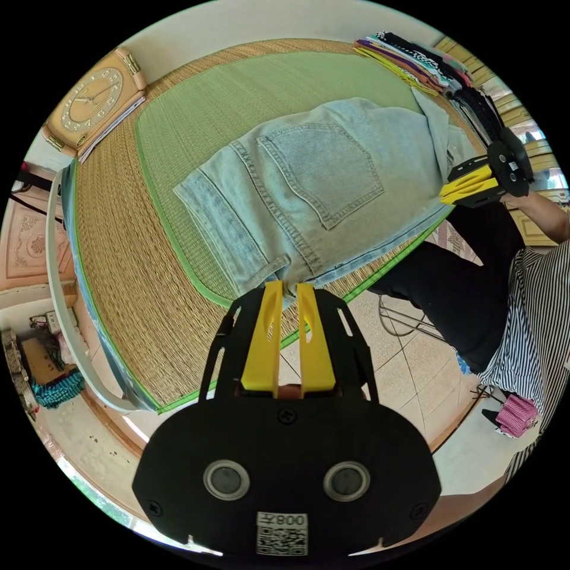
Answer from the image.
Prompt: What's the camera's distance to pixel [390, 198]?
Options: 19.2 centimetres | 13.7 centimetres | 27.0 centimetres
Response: 27.0 centimetres

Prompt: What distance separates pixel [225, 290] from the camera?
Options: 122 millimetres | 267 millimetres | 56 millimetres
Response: 267 millimetres

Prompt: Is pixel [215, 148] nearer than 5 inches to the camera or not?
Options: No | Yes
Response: No

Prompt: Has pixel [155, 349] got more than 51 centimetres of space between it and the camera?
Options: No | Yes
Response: No

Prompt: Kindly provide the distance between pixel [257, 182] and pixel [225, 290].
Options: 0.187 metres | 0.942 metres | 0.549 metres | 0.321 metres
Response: 0.187 metres

